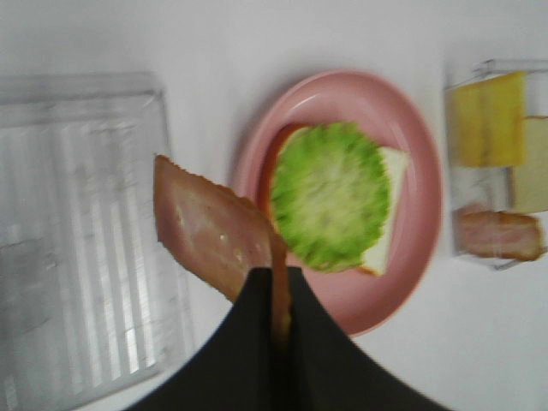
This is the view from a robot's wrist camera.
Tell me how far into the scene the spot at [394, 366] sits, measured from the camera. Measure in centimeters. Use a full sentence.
As far as I can tell, the spot at [394, 366] is 40.7 centimeters from the camera.
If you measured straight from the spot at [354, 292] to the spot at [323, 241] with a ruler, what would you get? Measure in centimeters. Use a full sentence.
The actual distance between the spot at [354, 292] and the spot at [323, 241] is close to 7.2 centimeters.
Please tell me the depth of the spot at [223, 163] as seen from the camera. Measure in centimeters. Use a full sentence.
As far as I can tell, the spot at [223, 163] is 31.8 centimeters from the camera.
